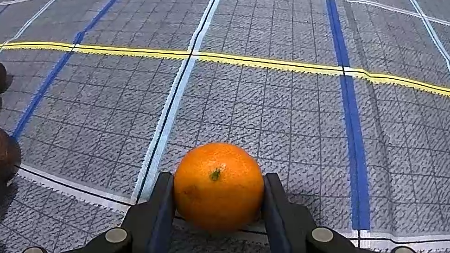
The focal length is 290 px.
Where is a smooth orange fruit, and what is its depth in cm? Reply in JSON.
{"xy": [217, 187], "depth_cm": 10.2}
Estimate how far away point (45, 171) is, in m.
0.14
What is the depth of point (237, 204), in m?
0.10
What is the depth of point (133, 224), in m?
0.08
